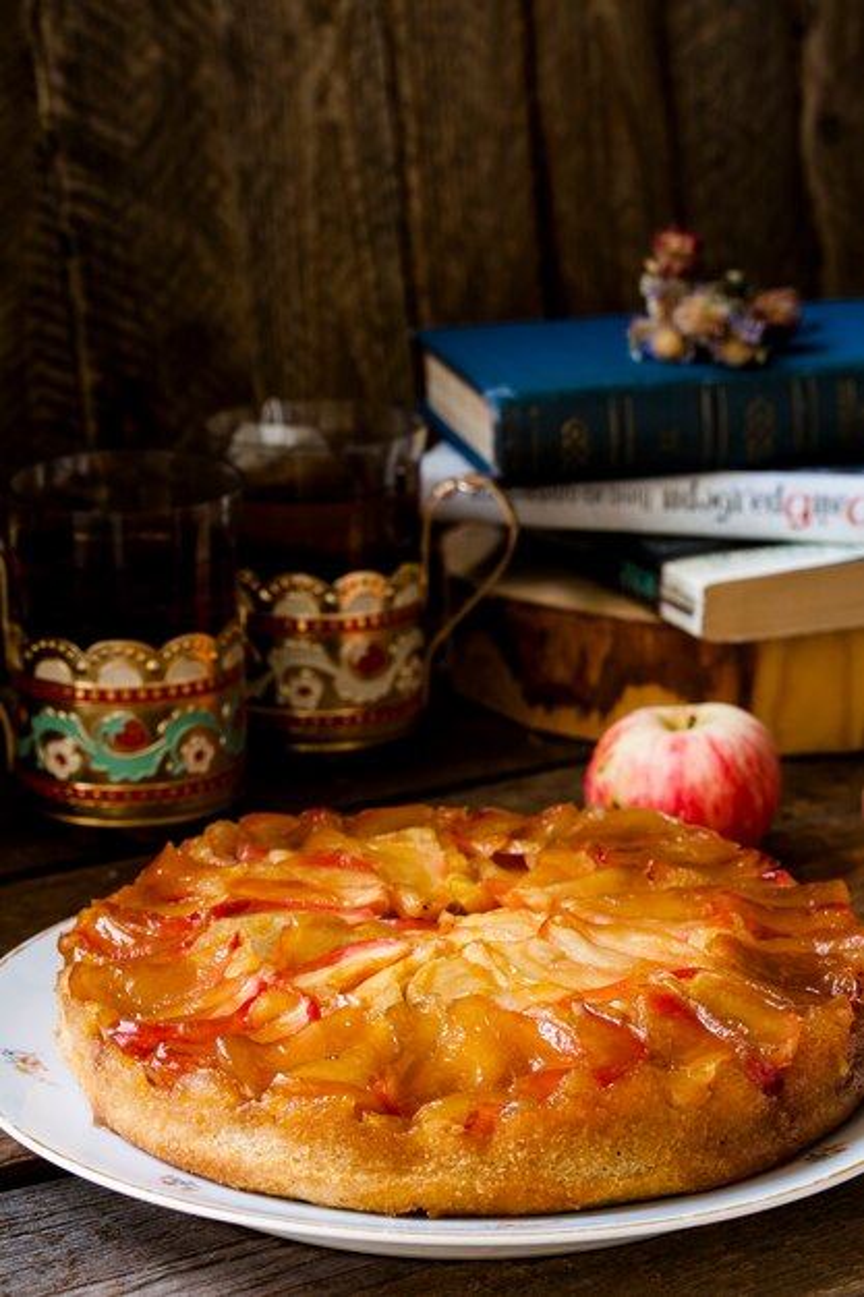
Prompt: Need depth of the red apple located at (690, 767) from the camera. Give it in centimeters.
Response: The depth is 90.9 centimeters.

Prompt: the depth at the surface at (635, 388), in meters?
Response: The depth is 1.000 meters.

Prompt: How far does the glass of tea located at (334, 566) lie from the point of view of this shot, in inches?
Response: 38.1 inches, roughly.

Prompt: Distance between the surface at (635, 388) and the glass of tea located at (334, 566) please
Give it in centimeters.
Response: That's roughly 12.0 centimeters.

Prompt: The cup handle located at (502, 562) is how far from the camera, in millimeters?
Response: I'd estimate 994 millimeters.

